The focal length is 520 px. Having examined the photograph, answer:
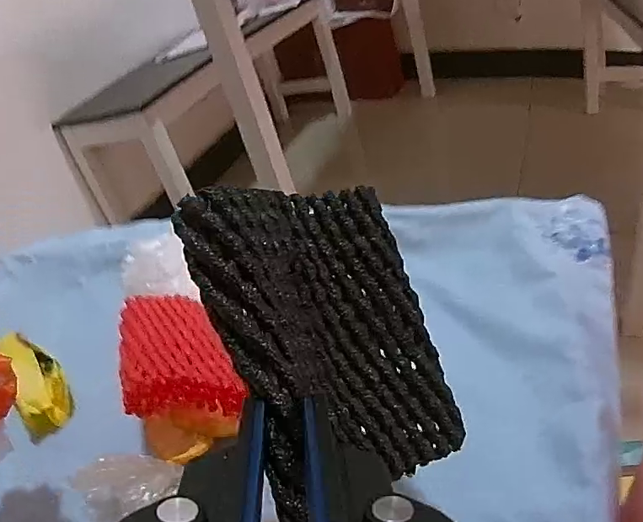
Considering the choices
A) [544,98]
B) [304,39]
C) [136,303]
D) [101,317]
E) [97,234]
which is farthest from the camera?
[304,39]

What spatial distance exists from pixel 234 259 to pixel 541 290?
0.614ft

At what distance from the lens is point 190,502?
2.94 inches

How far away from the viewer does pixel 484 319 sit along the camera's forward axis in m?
0.259

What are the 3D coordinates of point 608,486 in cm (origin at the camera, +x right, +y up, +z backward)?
(11.6, -8.8, -17.0)

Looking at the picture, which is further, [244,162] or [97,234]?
[244,162]

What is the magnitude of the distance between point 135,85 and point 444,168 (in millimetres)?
805

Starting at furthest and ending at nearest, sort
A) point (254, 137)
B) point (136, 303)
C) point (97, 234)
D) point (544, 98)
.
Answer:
point (544, 98)
point (254, 137)
point (97, 234)
point (136, 303)

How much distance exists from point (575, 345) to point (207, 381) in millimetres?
172

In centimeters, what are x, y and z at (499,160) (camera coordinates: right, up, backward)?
(47.3, 26.8, -130.2)

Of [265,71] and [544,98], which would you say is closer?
[544,98]

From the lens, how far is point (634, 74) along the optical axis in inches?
55.42

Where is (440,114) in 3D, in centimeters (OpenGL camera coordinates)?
(38.1, 46.7, -157.6)

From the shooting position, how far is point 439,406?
13.5cm

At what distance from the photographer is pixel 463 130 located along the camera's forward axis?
146.9 cm

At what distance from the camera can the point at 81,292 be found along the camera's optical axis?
38.2 centimetres

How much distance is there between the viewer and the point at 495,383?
22.8 cm

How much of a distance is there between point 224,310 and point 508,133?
1.439 meters

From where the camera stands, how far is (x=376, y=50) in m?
1.672

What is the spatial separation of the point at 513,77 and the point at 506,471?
1767 mm

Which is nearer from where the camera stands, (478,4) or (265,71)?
(478,4)

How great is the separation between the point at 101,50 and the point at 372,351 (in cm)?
129.7

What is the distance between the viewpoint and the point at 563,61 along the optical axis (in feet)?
5.126
